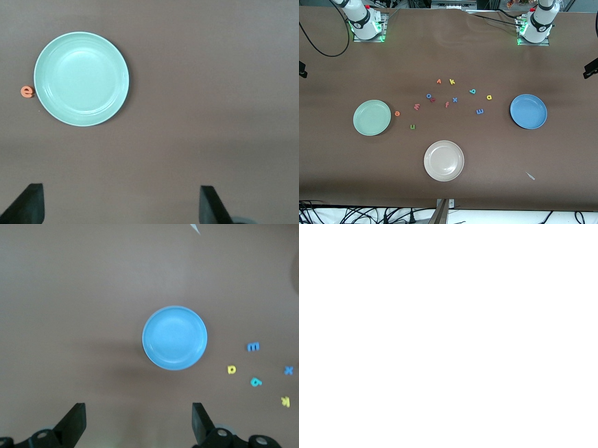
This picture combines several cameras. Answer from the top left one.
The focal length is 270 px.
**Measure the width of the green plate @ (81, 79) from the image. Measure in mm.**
Approximately 200 millimeters

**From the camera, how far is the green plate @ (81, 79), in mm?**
Approximately 575 millimeters

